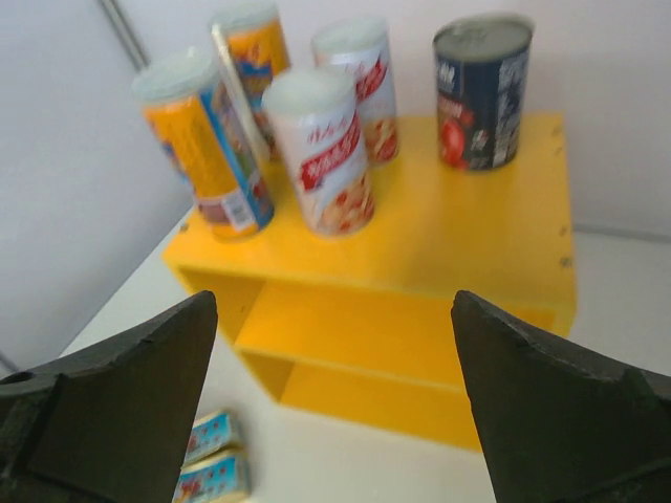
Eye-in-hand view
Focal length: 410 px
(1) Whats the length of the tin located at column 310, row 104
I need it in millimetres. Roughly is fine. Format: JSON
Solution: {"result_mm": 127}
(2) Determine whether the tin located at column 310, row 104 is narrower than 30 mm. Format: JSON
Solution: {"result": false}
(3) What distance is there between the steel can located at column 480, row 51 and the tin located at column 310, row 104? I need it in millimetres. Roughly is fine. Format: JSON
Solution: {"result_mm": 135}
